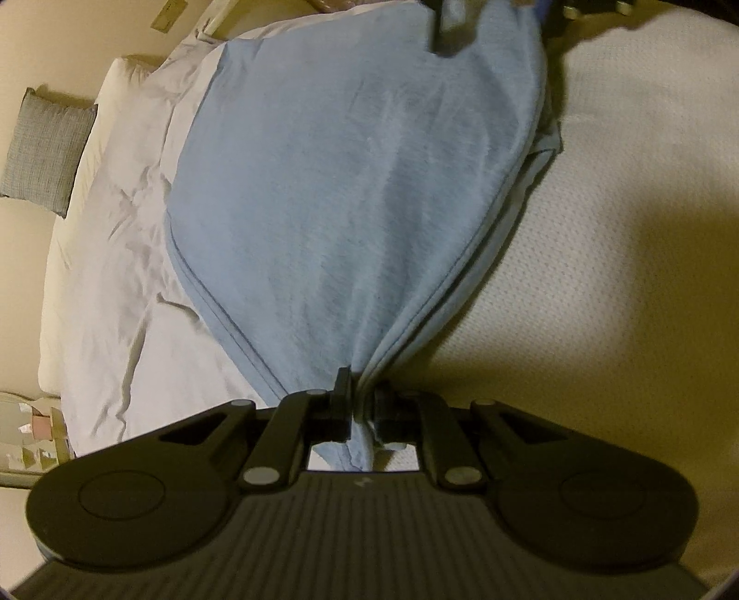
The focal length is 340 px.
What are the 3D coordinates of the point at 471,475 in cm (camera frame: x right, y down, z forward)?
(2.0, 3.4, 5.8)

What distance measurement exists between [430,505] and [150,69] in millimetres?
1428

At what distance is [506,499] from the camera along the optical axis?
0.162 ft

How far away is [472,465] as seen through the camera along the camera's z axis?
0.062m

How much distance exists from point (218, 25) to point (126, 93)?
17.29 inches

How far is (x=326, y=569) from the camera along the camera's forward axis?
0.039 metres

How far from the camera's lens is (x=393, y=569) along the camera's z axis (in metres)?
0.040

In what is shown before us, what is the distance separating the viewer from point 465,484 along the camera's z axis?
5.6 centimetres

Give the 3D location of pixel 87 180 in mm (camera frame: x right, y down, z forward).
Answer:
(-1010, -433, 862)

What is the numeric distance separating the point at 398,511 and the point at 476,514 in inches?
0.55

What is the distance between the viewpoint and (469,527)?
0.047 metres

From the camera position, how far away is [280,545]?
4.3cm

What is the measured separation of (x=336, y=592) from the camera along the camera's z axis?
35mm
